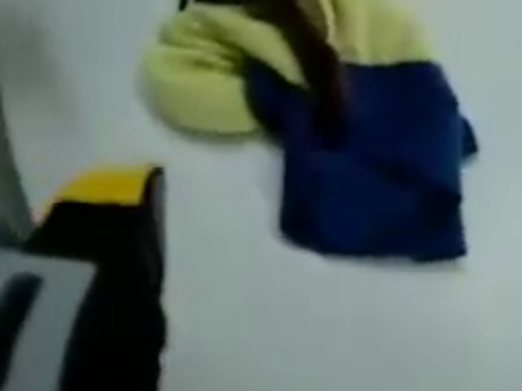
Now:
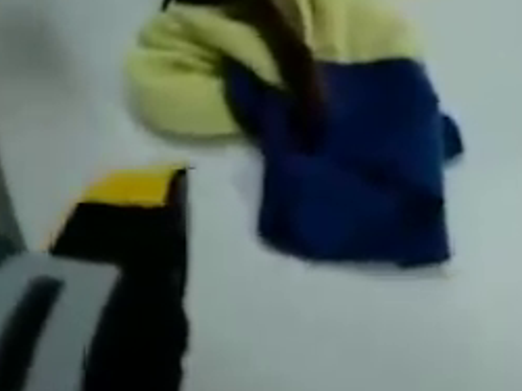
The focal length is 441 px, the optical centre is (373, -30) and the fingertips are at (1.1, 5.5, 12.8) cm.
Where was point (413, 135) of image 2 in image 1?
[432, 136]
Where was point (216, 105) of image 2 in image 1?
[236, 103]
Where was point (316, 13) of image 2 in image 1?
[338, 14]
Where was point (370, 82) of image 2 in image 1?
[391, 83]
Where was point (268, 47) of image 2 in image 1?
[290, 46]
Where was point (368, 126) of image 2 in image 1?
[389, 126]
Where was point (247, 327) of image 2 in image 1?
[264, 320]
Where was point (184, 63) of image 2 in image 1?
[205, 61]
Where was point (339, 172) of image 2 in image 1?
[361, 169]
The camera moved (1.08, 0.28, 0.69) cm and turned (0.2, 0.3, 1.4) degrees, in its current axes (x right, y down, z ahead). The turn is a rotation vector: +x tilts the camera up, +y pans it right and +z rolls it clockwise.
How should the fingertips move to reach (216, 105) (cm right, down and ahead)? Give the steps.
Match in image 1: (236, 103)
Lens distortion: too large to triangulate
Depth by eye: about 23.1 cm
Right of the camera: about -8.9 cm
Down from the camera: about 7.7 cm
From the fingertips = (right, down, depth) - fingertips = (-8.9, 7.7, 23.1) - (1.1, 5.5, 12.8) = (-10.0, 2.2, 10.3) cm
Between the fingers? no
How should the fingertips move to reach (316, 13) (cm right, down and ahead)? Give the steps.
Match in image 1: (338, 14)
Lens distortion: small
Corrected for the turn = (338, 14) rotated by (-0.2, -0.3, -1.4) degrees = (337, 16)
Shift in x = 337 - 316 = 21 px
Pixels from centre = 337 - 373 = -36 px
Depth = (focal length * move right - pixels from centre * move ahead) / shift = (441 * 1.08 - (-36) * 0.69) / 21 = (476.28 - (-24.84)) / 21 = 501.12 / 21 = 23.9 cm
Right of the camera = (x - centre x) * depth / focal length = (316 - 373) * 23.9 / 441 = -3.1 cm
Down from the camera = (y - centre y) * depth / focal length = (13 - (-30)) * 23.9 / 441 = 2.3 cm
From the fingertips = (right, down, depth) - fingertips = (-3.1, 2.3, 23.9) - (1.1, 5.5, 12.8) = (-4.2, -3.2, 11.1) cm
Between the fingers? no
